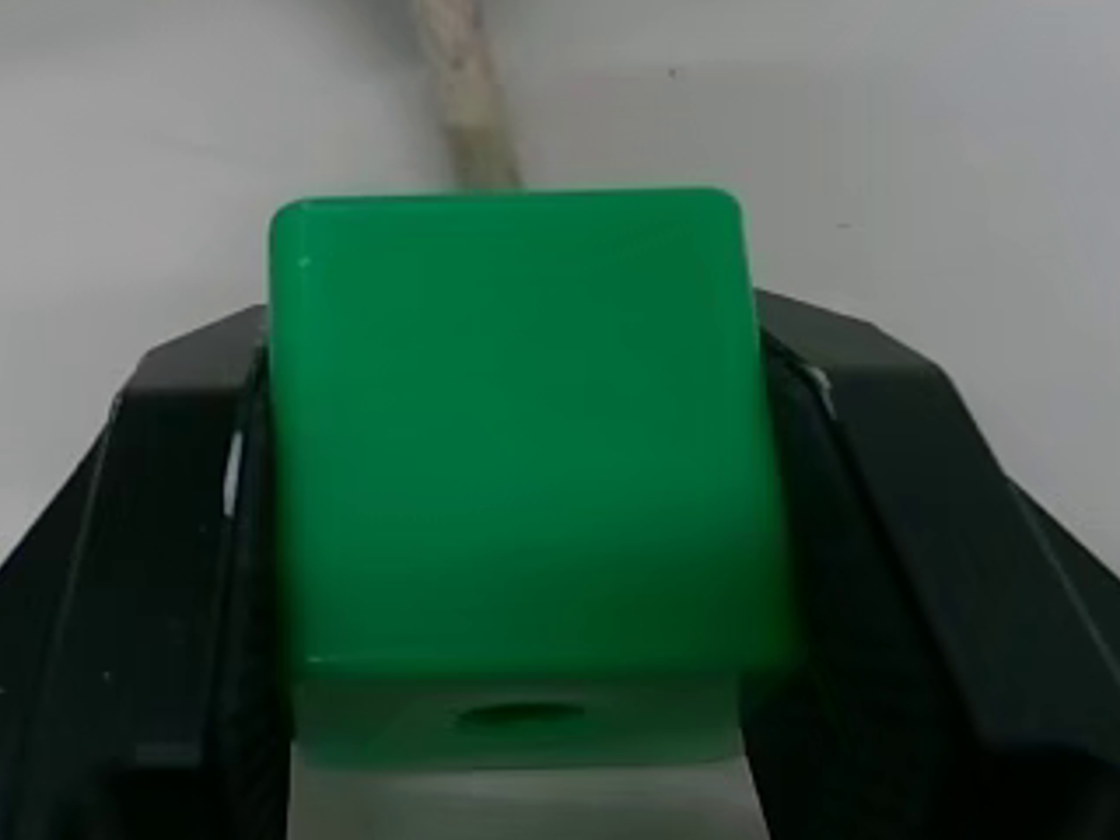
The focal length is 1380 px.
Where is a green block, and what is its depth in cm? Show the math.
Pixel: (526, 453)
Edge pixels: (279, 489), (779, 470)
Size in pixels = √((779 - 279)² + (489 - 470)²) = 500 px
Real size ≈ 2.7 cm
Distance from the camera = focal length · real size / size in pixels = 1380 · 2.7 / 500 = 7.5 cm
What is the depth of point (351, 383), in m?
0.075
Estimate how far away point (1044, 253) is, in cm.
10.3
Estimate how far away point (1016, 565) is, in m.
0.064
